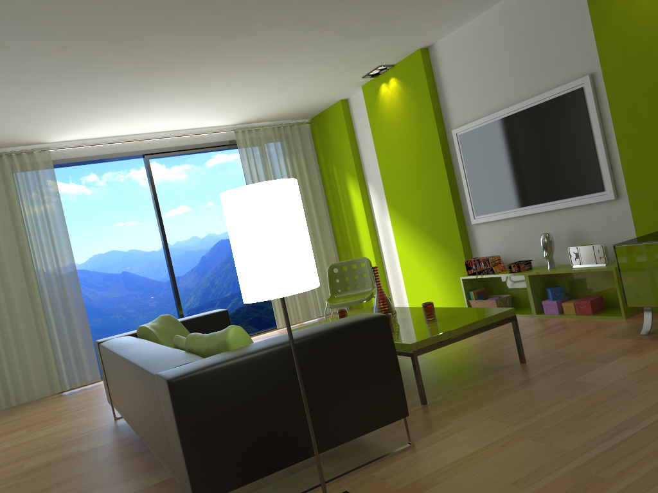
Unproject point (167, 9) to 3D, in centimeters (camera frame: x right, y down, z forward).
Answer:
(-102, -149, 360)

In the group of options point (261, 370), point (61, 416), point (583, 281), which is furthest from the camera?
point (61, 416)

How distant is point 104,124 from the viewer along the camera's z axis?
583 cm

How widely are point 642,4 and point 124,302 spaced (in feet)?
36.5

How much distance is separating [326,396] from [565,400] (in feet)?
3.97

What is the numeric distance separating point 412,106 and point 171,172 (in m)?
8.34

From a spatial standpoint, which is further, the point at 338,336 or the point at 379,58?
the point at 379,58

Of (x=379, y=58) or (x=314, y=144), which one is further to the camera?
(x=314, y=144)

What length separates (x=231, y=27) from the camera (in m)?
4.08

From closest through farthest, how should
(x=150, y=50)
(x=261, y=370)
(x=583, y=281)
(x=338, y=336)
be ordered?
(x=261, y=370) → (x=338, y=336) → (x=150, y=50) → (x=583, y=281)

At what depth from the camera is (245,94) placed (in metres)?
5.88

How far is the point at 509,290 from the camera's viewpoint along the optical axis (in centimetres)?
527

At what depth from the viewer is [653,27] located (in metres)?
3.65

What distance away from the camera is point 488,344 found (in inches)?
164

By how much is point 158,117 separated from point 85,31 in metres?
2.36

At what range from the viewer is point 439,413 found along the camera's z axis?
2.95m

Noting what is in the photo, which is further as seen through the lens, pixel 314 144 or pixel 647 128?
pixel 314 144

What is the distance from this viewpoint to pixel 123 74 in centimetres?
454

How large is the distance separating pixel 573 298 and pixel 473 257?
1172 millimetres

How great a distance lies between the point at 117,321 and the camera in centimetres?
1222

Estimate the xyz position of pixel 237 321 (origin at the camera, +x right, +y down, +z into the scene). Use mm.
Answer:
(-2107, 1737, 13110)

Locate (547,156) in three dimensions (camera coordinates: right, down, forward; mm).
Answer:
(1771, -728, 4627)

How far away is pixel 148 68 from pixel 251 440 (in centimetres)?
338
